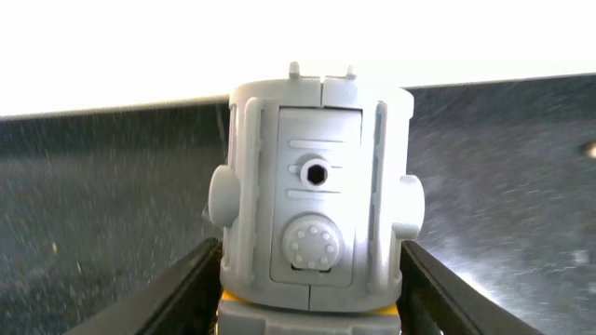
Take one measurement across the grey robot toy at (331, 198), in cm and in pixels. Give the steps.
True size ~ 5.2 cm
Edges: (209, 198), (424, 198)
Size in pixels = 424 - 209 = 215 px
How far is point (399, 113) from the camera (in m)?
0.07
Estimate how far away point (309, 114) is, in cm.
6.9
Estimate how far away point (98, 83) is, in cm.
16.1
